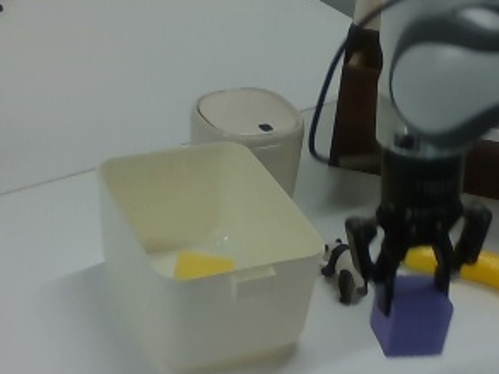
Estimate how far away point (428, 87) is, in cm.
74.4
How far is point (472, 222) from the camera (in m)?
0.979
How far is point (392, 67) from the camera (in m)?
0.776
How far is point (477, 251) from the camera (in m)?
0.989
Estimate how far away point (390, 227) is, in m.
0.952
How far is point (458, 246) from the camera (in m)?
1.006
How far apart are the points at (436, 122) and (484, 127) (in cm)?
3.4
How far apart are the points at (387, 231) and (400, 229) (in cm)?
1.3
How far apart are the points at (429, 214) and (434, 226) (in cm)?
1.2
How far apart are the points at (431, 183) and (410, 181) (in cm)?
1.8
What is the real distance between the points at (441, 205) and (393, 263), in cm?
7.7
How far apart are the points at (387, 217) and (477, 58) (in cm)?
25.4
